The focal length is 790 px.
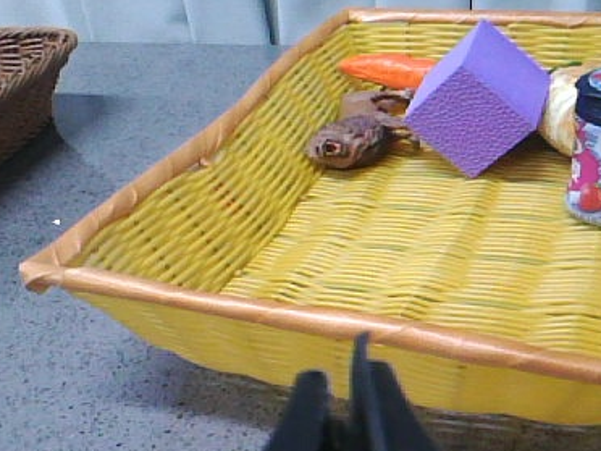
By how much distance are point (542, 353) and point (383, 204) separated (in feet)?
0.765

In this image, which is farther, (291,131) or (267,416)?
(291,131)

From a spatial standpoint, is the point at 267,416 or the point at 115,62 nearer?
the point at 267,416

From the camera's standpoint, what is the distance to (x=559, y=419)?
307 mm

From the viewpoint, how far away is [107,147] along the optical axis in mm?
618

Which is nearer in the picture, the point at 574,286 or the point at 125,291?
the point at 125,291

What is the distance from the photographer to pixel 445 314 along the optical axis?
1.259 ft

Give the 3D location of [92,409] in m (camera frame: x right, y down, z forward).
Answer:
(-0.095, 0.084, 0.372)

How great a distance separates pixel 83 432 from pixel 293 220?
178 mm

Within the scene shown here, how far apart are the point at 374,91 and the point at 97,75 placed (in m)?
0.322

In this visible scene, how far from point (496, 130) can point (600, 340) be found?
156mm

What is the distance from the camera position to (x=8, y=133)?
0.590 metres

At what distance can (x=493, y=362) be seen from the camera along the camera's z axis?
0.872ft

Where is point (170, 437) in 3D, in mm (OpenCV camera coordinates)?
(-56, 92, 352)

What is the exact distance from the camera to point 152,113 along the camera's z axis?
66.6 cm

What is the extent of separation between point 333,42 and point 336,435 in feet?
1.686

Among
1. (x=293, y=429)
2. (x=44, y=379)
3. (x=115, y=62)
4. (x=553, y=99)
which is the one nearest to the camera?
(x=293, y=429)

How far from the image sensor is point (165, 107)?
0.673 metres

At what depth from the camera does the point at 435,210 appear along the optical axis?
1.562 ft

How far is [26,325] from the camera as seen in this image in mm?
433

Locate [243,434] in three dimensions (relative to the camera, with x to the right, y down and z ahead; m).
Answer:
(-0.025, 0.090, 0.349)

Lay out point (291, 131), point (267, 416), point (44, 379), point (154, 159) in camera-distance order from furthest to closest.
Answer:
point (154, 159) → point (291, 131) → point (44, 379) → point (267, 416)

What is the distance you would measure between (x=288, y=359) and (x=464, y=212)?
0.642 feet
